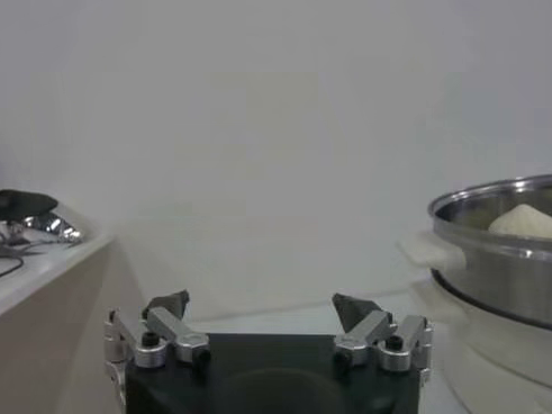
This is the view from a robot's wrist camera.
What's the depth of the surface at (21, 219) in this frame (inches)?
About 23.6 in.

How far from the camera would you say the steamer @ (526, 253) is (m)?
That's 0.307 m.

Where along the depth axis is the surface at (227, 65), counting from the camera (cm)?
Close to 64.5 cm.

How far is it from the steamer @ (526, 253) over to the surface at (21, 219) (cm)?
Somewhere around 69.9 cm.

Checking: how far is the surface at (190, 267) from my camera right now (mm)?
Somewhere near 713 mm.

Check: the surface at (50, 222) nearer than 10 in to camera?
Nope.

